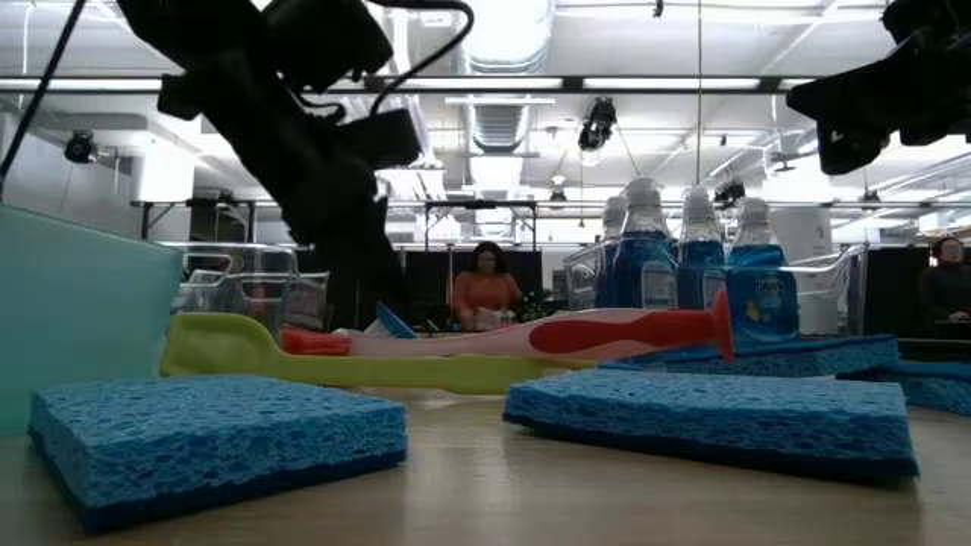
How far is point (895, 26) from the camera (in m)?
0.365
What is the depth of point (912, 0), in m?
0.346
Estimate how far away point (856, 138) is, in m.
0.356
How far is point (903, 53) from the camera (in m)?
0.321
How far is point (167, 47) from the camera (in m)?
0.333
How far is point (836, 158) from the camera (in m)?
0.426
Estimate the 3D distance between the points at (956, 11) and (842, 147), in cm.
12.0
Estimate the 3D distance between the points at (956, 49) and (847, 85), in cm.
5.8
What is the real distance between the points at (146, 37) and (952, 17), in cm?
52.9
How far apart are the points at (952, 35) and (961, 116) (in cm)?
5.6
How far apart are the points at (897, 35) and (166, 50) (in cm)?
52.4
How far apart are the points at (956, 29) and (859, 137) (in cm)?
8.1
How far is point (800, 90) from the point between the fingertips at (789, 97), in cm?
0.8
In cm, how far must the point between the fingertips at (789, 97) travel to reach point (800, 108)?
1.0
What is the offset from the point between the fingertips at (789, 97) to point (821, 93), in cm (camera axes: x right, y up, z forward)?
1.5, 0.0, -1.0
